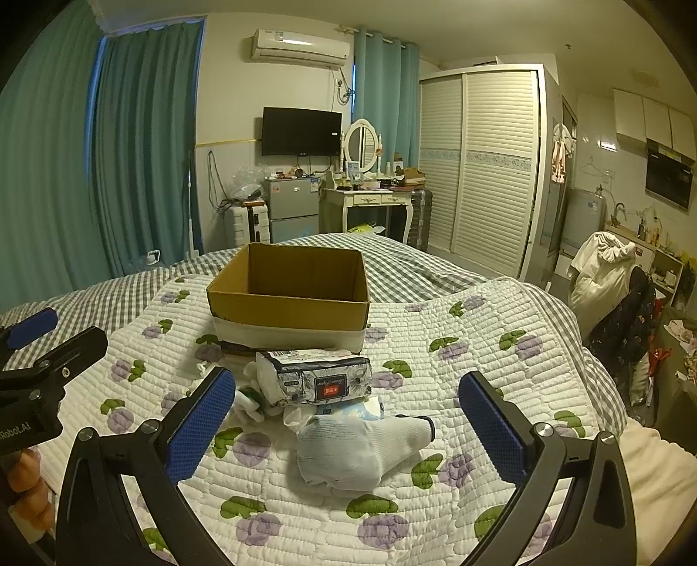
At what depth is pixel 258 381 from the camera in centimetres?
28.9

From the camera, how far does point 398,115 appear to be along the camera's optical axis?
233.0 centimetres

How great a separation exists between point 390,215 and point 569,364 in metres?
2.56

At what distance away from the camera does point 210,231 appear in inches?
78.17

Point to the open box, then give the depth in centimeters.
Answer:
(288, 301), 32.5 centimeters

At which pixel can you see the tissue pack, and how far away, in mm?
(314, 379), 261 mm

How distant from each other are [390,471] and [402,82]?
3140 millimetres

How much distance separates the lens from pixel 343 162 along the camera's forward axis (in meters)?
2.28

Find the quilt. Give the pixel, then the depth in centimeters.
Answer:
[501, 314], 39.0 centimeters

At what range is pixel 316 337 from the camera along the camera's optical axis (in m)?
0.35

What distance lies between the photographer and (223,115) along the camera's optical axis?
1642 mm

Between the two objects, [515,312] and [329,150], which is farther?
[329,150]

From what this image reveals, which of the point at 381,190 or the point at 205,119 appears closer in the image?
the point at 205,119

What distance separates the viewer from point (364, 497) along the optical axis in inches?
7.95

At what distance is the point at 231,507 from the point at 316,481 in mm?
93

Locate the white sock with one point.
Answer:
(357, 449)

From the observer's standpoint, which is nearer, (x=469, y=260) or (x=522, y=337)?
(x=522, y=337)

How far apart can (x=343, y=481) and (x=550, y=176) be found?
252.3 cm

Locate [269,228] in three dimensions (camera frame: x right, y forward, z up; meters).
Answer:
(-0.578, 1.885, 0.472)

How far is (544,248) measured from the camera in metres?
2.03

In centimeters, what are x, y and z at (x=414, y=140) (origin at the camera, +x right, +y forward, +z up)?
(72.5, 253.4, 165.8)
